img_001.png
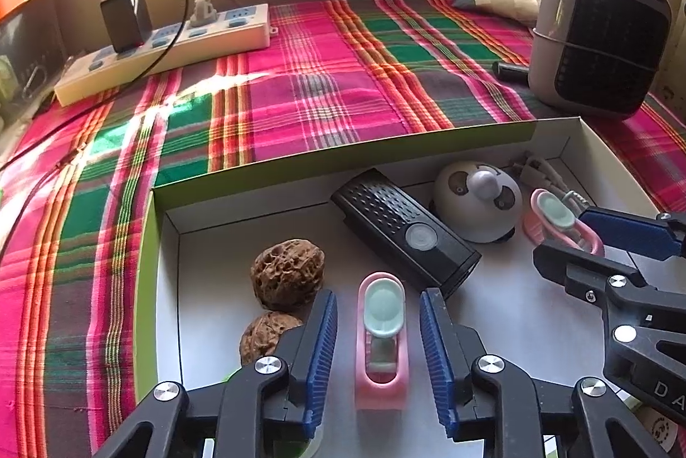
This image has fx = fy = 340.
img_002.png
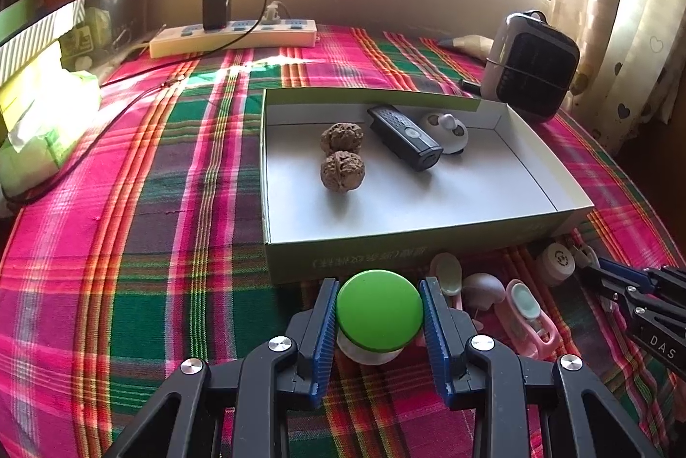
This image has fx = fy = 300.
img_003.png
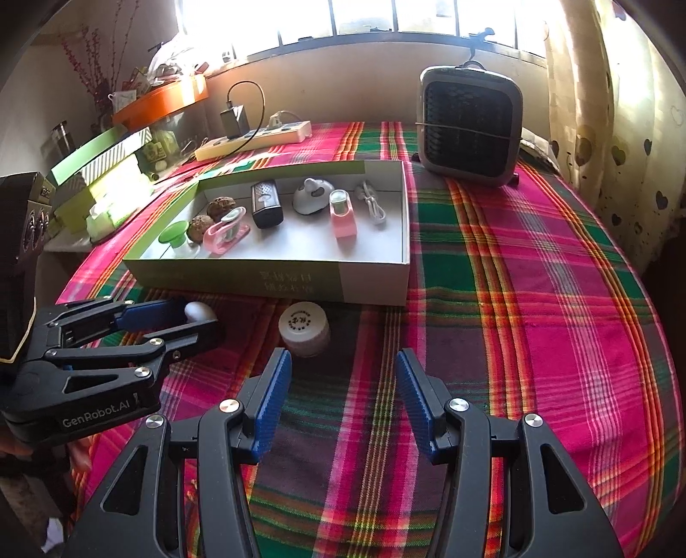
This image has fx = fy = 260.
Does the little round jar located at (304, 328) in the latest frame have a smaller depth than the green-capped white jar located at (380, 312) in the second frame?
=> no
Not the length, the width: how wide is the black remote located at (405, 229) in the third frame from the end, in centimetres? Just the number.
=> 2.8
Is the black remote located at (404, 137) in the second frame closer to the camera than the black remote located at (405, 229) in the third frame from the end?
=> no
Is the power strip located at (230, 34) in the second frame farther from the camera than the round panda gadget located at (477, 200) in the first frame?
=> yes
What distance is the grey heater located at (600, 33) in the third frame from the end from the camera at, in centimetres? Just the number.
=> 18.6
